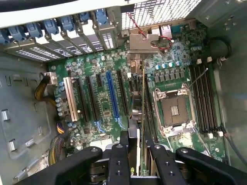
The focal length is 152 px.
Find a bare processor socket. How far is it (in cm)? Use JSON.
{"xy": [175, 109], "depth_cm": 30.5}
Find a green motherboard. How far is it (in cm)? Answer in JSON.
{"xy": [104, 108], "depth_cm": 30.5}
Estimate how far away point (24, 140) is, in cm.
20.9
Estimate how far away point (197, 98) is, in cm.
30.1
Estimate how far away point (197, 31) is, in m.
0.298
